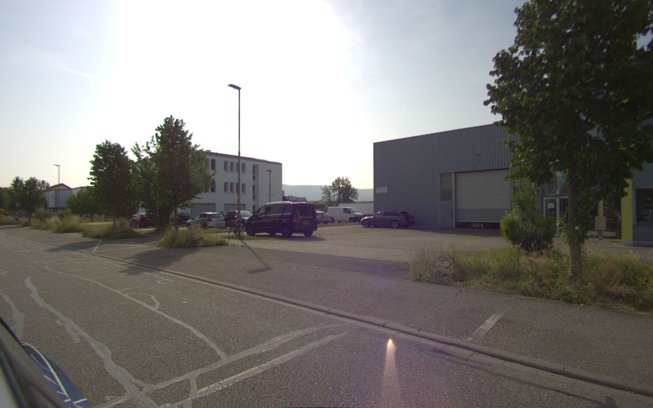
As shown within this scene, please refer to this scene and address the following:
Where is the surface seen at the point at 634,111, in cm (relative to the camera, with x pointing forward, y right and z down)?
(535, 493, -140)

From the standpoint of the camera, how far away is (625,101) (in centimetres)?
563

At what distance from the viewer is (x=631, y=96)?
5.73 meters

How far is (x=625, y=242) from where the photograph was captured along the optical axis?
1519 cm

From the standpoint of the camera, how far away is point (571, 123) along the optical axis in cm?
554

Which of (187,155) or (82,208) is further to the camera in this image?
(82,208)

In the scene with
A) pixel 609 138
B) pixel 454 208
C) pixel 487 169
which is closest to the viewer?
pixel 609 138

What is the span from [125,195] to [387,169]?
21.3 meters

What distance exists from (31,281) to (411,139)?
27567 mm

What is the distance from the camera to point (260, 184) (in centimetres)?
5423

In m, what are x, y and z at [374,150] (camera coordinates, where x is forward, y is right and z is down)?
(32.51, 5.11, -4.85)

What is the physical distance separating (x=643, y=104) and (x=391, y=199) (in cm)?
2578

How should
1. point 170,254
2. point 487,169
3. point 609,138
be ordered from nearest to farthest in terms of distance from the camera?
1. point 609,138
2. point 170,254
3. point 487,169

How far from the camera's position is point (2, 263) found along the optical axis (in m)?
10.7

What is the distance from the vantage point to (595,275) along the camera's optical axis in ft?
18.3

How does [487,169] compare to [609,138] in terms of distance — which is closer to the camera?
[609,138]

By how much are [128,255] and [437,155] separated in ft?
78.4

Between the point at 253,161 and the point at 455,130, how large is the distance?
33.8 meters

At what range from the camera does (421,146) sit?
2937cm

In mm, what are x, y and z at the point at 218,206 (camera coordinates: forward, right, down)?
(48688, -14723, 532)

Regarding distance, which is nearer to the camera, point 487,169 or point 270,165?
point 487,169

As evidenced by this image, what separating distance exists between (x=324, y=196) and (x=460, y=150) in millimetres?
49783

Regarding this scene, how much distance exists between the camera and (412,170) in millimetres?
29897
